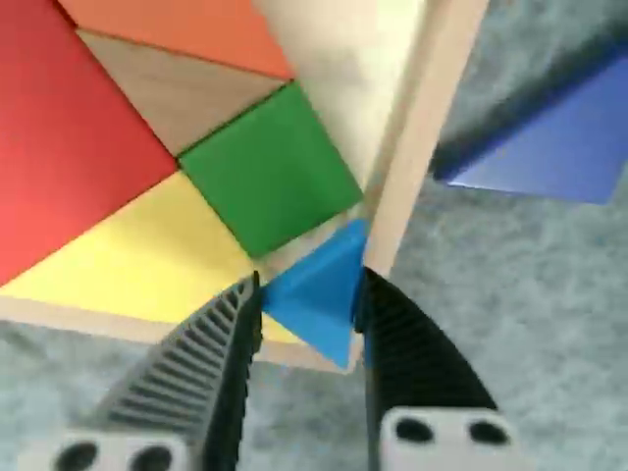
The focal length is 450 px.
<question>What's the range from the camera to the small light blue triangle @ (320, 294)? Roughly is fine.</question>
<answer>5 in from the camera.</answer>
<question>Please compute the straight-line distance between the square wooden tray @ (407, 147) and the small light blue triangle @ (320, 294). Roughly is fine.</question>
<answer>About 2 in apart.</answer>
<question>Find the distance between the spot at (257, 456) and the spot at (244, 187). Roughly is fine.</question>
<answer>5 in</answer>
<question>Need depth of the square wooden tray @ (407, 147) from the camera. Roughly is fine.</question>
<answer>The depth is 4 in.</answer>
